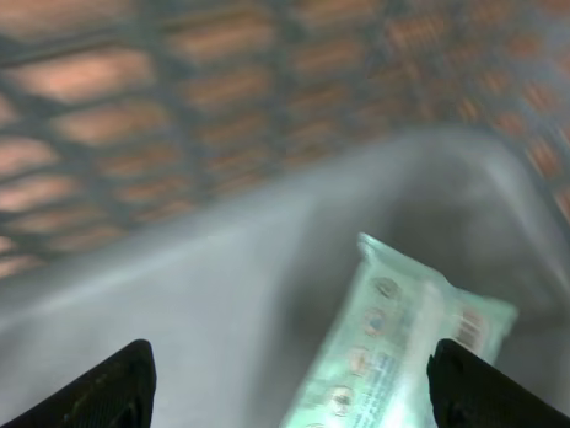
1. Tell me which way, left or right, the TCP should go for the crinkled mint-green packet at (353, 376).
right
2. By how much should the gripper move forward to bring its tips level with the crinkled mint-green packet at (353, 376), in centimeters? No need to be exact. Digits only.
7
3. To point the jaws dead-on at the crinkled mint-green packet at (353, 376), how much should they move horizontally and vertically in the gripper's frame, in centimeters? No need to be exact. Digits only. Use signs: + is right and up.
3, -8
